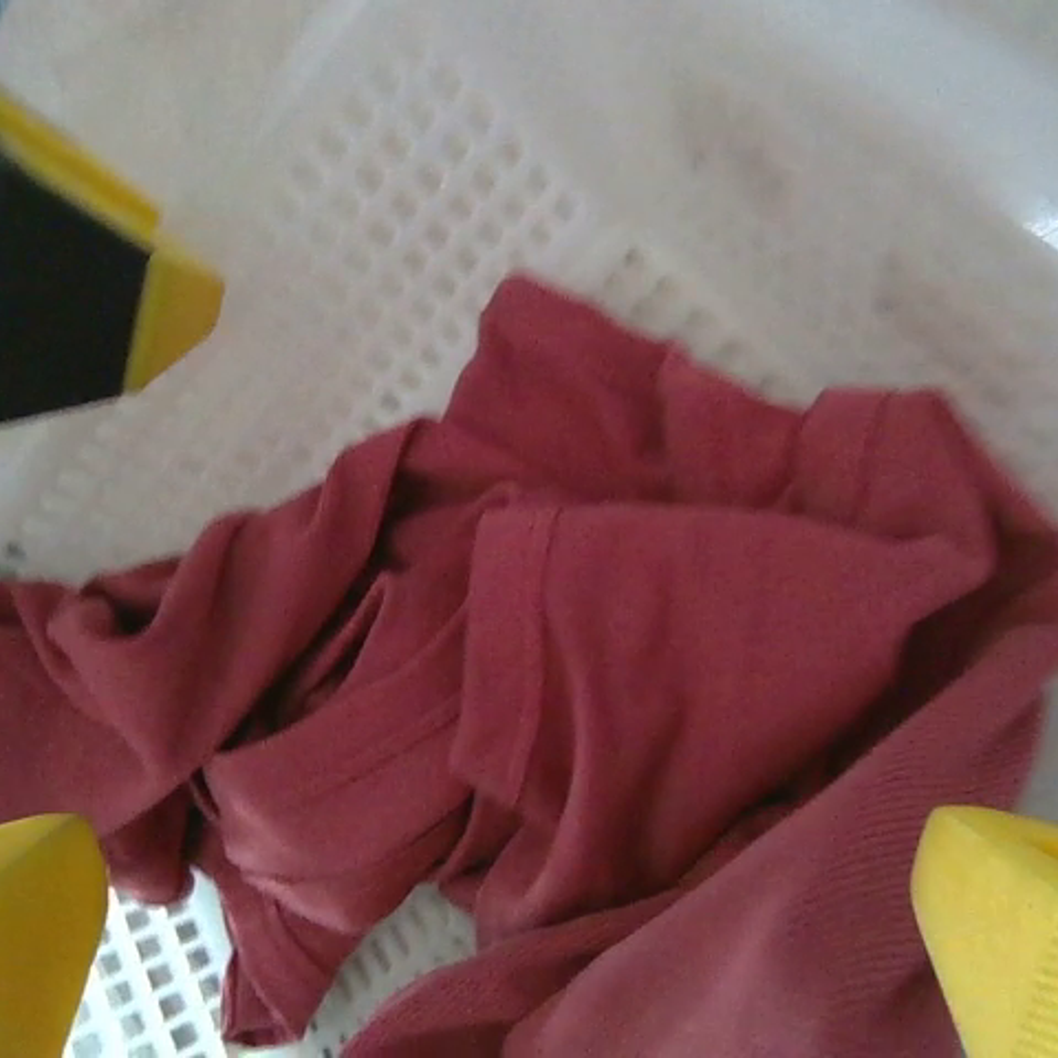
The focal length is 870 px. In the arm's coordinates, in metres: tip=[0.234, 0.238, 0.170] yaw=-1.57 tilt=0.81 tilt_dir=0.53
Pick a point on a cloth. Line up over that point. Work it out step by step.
Cloth: pixel (627, 651)
Spot straight below the gripper: (756, 784)
Offset right in the image ≈ -0.025 m
Offset up in the image ≈ 0.031 m
Image right, in the arm's axes = (cos(yaw), sin(yaw)) = (cos(-1.57), sin(-1.57)) = (0.001, -1.000)
Image up, in the arm's axes = (-sin(yaw), cos(yaw)) = (1.000, 0.001)
Move = offset right × image right + offset up × image up = -0.025 × (0.001, -1.000) + 0.031 × (1.000, 0.001) = (0.031, 0.025) m
New position = tip + move = (0.234, 0.238) + (0.031, 0.025) = (0.265, 0.263) m
Length of the move = √(0.031² + 0.025²) = 0.040 m
Lined up before moving (within 0.02 m)? 0.040 ≥ 0.02, so no
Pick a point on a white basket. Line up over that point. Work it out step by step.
White basket: pixel (818, 192)
Spot straight below the gripper: (756, 784)
Offset right in the image ≈ 0.023 m
Offset up in the image ≈ 0.165 m
Image right, in the arm's axes = (cos(yaw), sin(yaw)) = (cos(-1.57), sin(-1.57)) = (0.001, -1.000)
Image up, in the arm's axes = (-sin(yaw), cos(yaw)) = (1.000, 0.001)
Move = offset right × image right + offset up × image up = 0.023 × (0.001, -1.000) + 0.165 × (1.000, 0.001) = (0.165, -0.023) m
New position = tip + move = (0.234, 0.238) + (0.165, -0.023) = (0.399, 0.215) m
Length of the move = √(0.165² + (-0.023)²) = 0.167 m
Lined up before moving (within 0.02 m)? 0.167 ≥ 0.02, so no
